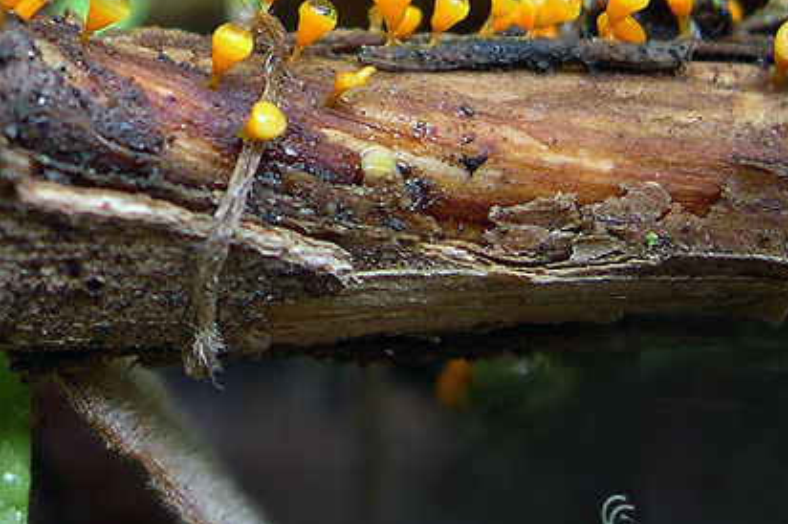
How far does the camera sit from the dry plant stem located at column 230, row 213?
about 4.0 centimeters
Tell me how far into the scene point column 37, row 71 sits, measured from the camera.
about 3.9 centimeters
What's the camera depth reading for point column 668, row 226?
about 4.4 centimeters
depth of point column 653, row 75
about 4.7 centimeters
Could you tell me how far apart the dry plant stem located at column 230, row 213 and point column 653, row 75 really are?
about 1.7 centimeters
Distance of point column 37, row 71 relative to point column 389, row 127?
about 1.2 centimeters
